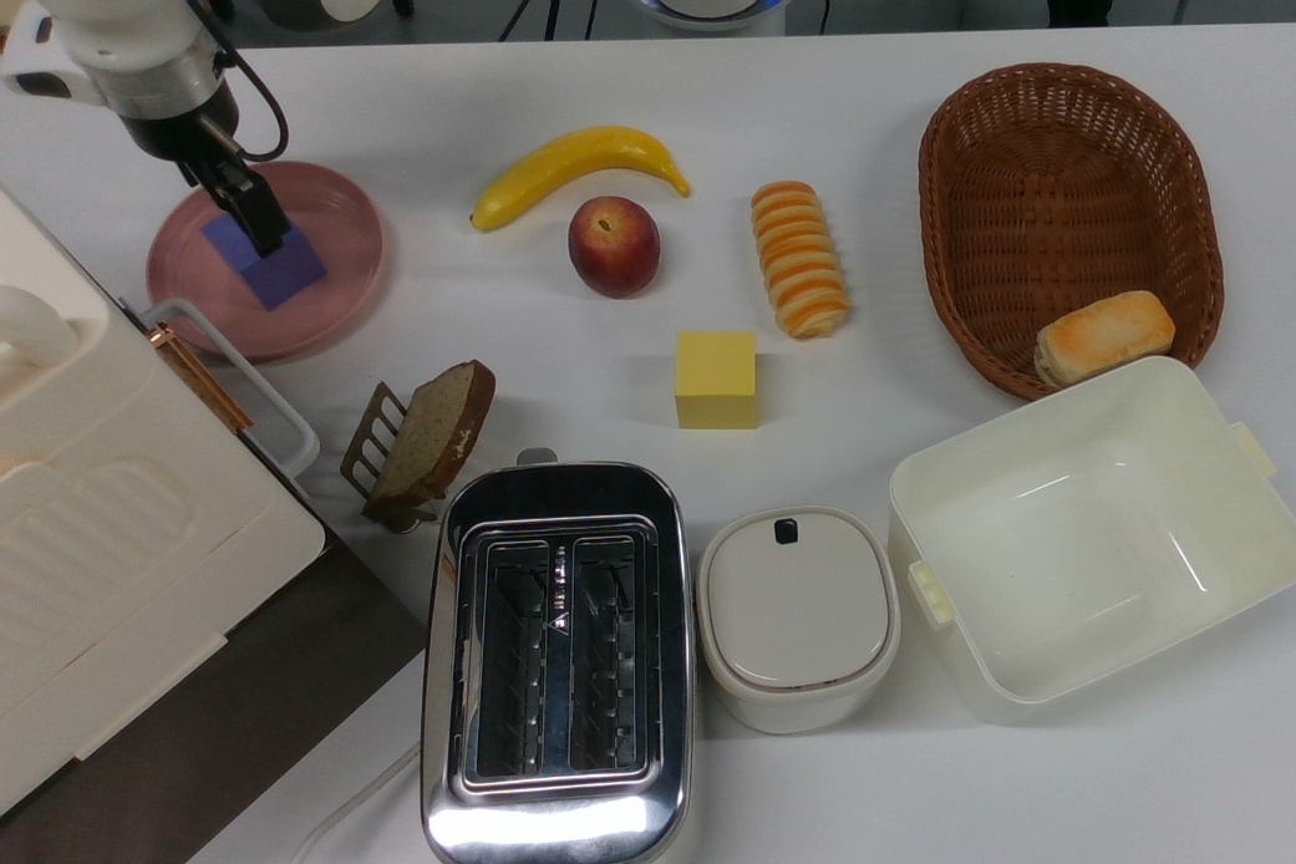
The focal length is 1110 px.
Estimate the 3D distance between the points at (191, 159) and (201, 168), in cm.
3.3
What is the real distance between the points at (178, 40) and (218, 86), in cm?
6.9
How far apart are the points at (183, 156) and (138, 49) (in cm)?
10.8
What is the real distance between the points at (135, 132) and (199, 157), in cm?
4.1
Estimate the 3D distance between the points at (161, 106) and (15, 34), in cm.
9.8
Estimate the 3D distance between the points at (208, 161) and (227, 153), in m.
0.014
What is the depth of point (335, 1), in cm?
67.5
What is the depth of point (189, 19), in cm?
70.4
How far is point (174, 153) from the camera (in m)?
0.779
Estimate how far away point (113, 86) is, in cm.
70.6
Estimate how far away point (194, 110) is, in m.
0.767
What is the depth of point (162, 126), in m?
0.751
